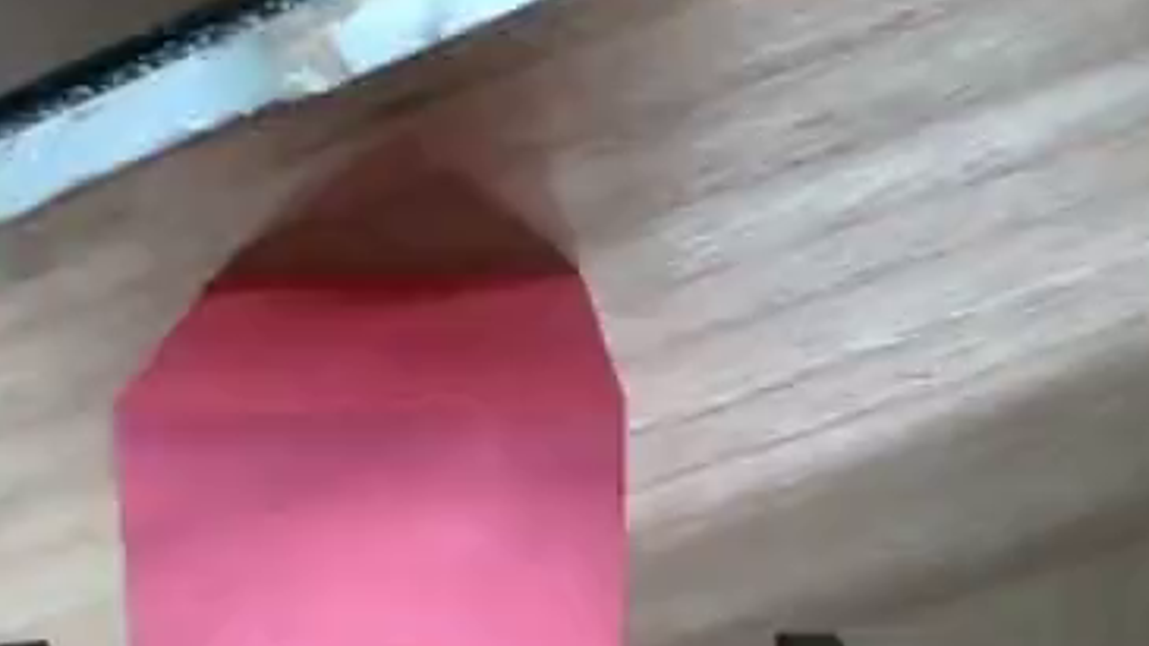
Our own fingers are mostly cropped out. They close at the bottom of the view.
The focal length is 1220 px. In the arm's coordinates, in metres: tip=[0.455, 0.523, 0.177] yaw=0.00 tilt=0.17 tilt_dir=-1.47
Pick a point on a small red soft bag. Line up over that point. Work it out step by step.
Small red soft bag: at (379, 562)
Going straight down, the gripper lands at: (428, 643)
Error right in the picture ≈ -0.004 m
Error up in the picture ≈ 0.019 m
Picture right, in the arm's axes = (cos(yaw), sin(yaw)) = (cos(0.00), sin(0.00)) = (1.000, 0.000)
Picture up, in the arm's axes = (-sin(yaw), cos(yaw)) = (0.000, 1.000)
Move = error right × picture right + error up × picture up = -0.004 × (1.000, 0.000) + 0.019 × (0.000, 1.000) = (-0.004, 0.019) m
New position = tip + move = (0.455, 0.523) + (-0.004, 0.019) = (0.451, 0.542) m
Distance to move = √((-0.004)² + 0.019²) = 0.019 m
Lined up already (within 0.02 m)? 0.019 < 0.02, so yes
